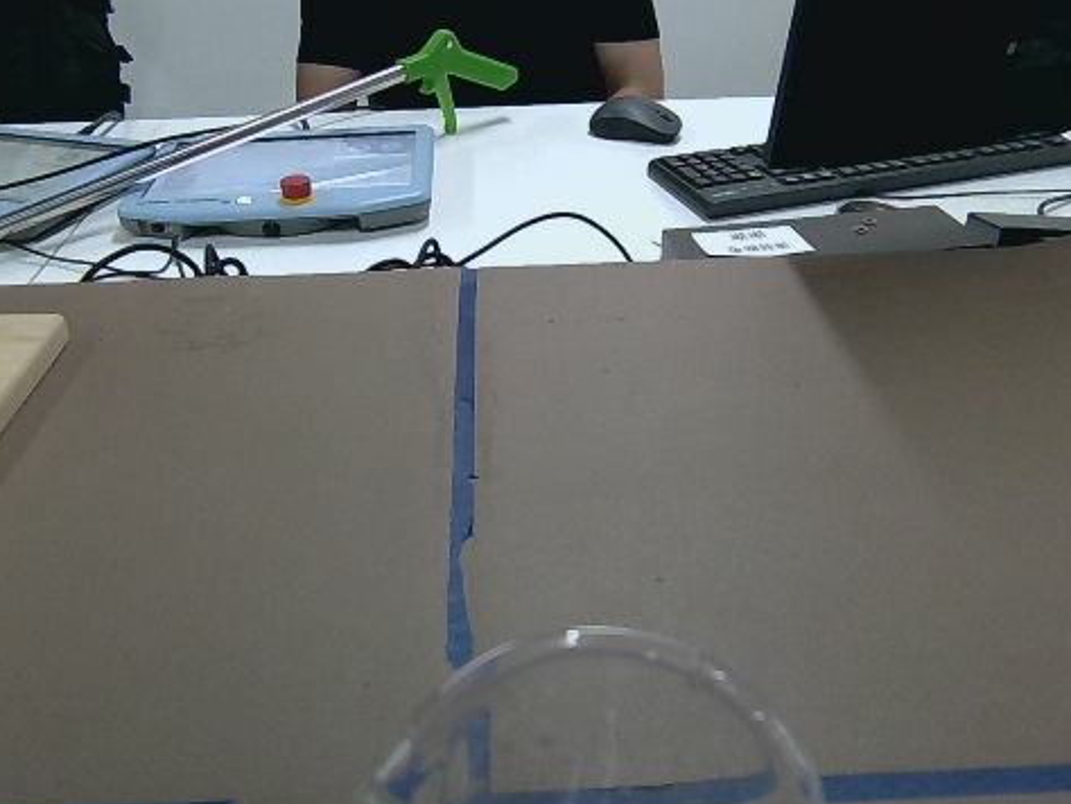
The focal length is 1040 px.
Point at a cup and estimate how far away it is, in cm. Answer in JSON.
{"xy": [590, 764], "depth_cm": 34.3}
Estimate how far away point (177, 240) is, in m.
0.969
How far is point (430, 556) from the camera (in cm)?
43.9
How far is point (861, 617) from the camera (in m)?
0.401
